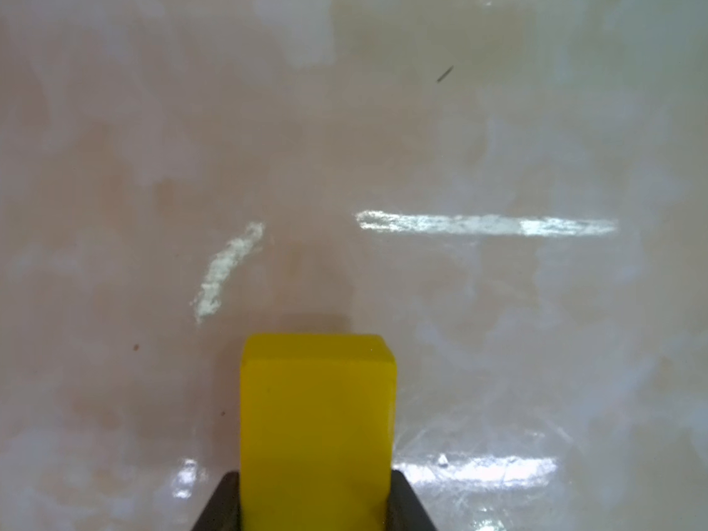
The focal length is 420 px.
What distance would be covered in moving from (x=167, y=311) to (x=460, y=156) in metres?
0.079

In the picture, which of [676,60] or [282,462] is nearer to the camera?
[282,462]

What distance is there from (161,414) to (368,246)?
0.065 meters

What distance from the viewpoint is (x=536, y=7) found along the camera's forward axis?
0.098 meters

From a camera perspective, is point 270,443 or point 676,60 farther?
point 676,60

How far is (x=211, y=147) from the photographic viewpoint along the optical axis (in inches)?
3.71

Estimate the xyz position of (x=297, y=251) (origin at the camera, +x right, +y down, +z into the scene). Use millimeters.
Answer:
(-14, -3, 101)

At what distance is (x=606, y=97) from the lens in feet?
0.337

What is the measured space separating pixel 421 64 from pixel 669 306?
8.4cm

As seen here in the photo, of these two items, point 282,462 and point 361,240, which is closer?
point 282,462

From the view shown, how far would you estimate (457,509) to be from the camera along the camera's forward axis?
116mm

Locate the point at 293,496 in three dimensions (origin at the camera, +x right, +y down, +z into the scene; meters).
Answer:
(-0.012, 0.042, 0.082)

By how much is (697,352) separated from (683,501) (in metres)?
0.039

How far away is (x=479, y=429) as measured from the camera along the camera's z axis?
113 millimetres

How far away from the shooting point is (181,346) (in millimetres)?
101

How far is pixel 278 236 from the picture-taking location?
0.099 m

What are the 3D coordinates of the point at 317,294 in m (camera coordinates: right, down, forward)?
(-0.010, 0.006, 0.103)

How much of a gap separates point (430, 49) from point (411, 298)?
54 mm

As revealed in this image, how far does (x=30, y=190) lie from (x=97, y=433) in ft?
0.191

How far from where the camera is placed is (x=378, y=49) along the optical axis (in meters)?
0.095

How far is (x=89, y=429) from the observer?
3.99 inches
